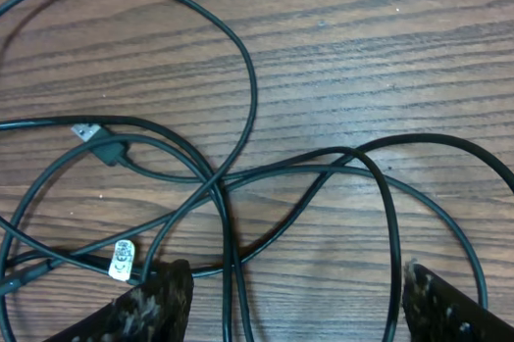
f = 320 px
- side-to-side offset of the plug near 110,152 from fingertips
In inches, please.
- 4.2 in left
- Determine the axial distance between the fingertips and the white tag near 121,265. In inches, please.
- approximately 2.3 in
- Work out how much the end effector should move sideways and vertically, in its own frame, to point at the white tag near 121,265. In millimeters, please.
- 96 mm left and 49 mm down
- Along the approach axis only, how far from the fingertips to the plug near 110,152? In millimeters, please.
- approximately 93 mm
